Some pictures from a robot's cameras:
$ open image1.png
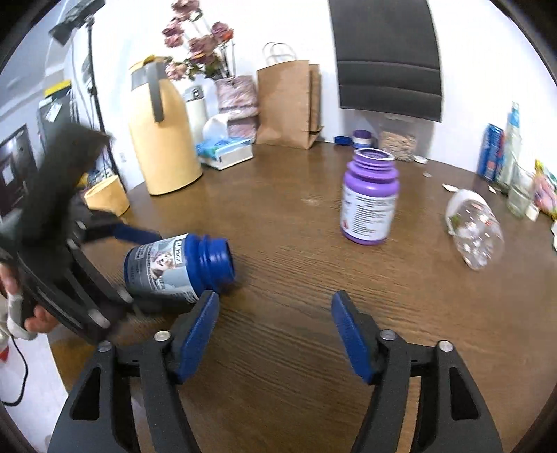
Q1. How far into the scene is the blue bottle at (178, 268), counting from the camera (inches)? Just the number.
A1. 6.0

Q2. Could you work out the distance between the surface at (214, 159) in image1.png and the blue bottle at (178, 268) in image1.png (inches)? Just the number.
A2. 15.0

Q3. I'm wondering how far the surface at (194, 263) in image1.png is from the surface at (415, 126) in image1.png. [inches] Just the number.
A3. 24.3

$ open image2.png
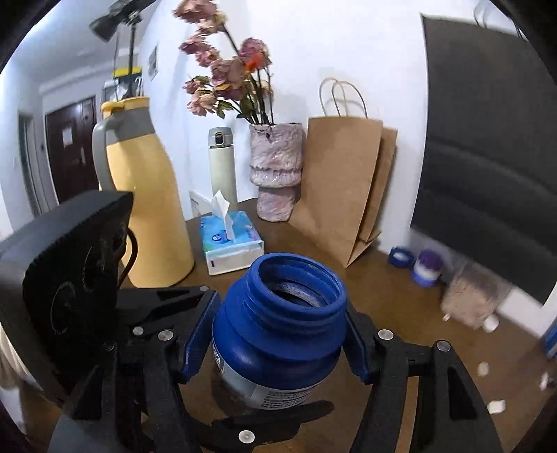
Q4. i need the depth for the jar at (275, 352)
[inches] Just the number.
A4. 2.8

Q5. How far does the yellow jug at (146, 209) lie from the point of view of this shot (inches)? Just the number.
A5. 10.2

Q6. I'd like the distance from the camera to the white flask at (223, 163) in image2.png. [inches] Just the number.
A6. 18.6

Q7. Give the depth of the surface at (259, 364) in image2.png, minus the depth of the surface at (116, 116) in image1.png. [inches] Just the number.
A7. -37.1

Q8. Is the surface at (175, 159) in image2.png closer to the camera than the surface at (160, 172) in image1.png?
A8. No.

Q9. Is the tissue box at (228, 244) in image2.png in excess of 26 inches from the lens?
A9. No.

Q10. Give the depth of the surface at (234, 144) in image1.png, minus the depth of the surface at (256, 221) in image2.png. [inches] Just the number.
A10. -2.8

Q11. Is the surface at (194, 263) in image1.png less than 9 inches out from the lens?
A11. Yes.

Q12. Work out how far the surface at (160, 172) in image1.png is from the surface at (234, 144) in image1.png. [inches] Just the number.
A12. 7.3

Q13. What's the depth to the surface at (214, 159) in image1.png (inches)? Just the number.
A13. 18.3

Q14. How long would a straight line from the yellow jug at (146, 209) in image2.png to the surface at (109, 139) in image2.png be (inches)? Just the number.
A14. 4.7

